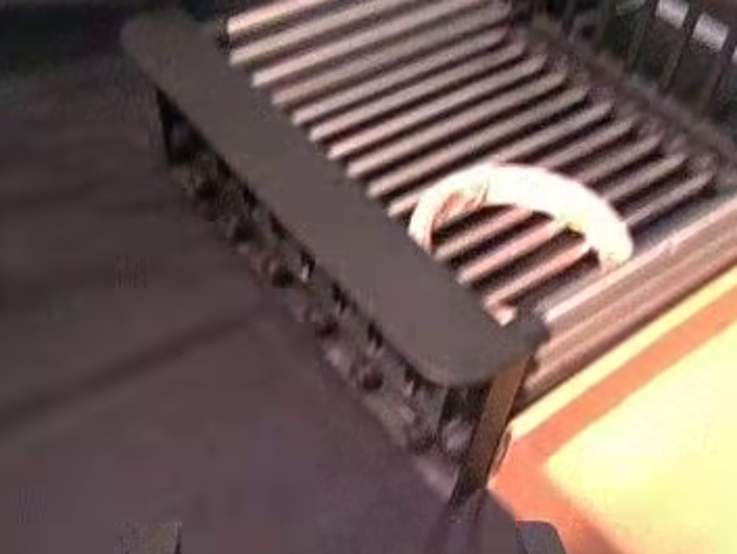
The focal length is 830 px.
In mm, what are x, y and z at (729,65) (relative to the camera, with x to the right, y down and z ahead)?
(165, -97, 388)

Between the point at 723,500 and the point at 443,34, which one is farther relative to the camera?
the point at 443,34

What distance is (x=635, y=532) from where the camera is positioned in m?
0.289

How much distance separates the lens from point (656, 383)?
33.2 centimetres

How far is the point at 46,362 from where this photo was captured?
0.325 metres

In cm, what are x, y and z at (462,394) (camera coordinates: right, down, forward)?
(2.8, 3.5, 24.9)

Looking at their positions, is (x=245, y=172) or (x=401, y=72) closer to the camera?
(x=245, y=172)

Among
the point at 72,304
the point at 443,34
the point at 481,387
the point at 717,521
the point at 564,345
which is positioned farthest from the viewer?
the point at 443,34

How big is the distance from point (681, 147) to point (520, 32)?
11.8 cm

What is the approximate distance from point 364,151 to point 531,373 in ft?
0.601

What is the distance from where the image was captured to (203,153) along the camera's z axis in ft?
1.258

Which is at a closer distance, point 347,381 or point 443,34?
point 347,381

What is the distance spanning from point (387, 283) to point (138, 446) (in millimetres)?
123

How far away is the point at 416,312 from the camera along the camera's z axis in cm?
24.0

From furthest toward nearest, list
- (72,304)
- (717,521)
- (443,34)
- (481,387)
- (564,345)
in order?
1. (443,34)
2. (72,304)
3. (717,521)
4. (564,345)
5. (481,387)

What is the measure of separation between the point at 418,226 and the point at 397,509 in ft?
0.395

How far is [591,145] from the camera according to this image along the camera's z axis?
41.3 cm

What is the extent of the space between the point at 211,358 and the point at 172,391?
22mm

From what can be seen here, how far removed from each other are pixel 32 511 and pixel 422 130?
261 millimetres

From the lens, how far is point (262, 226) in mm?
351

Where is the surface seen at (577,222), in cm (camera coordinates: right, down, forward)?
(9.2, -2.4, 37.1)

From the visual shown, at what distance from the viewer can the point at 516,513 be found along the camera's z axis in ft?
0.953

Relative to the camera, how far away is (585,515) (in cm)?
25.4
